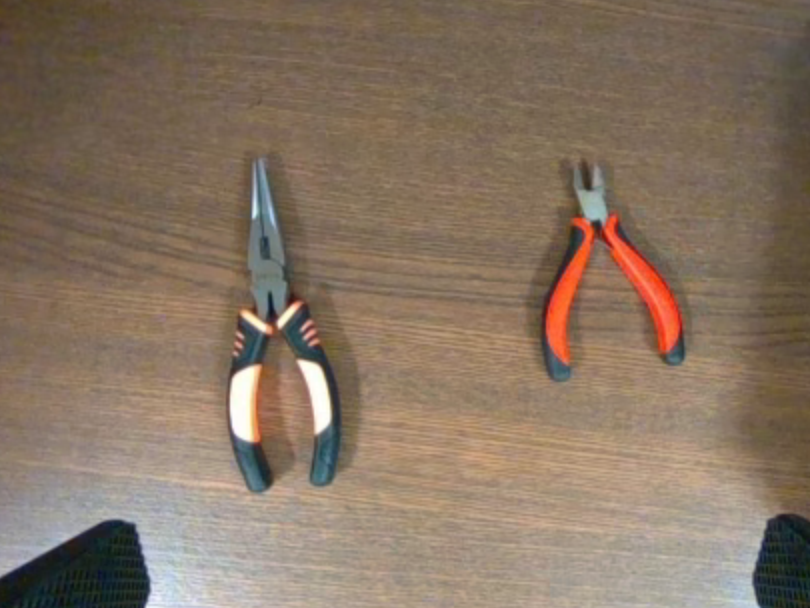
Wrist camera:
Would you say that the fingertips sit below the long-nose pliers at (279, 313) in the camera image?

Yes.

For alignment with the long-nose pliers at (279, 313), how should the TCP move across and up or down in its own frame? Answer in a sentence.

Move 8.7 centimeters left and 6.4 centimeters down.

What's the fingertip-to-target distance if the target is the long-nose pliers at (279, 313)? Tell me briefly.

24.4 centimeters away.

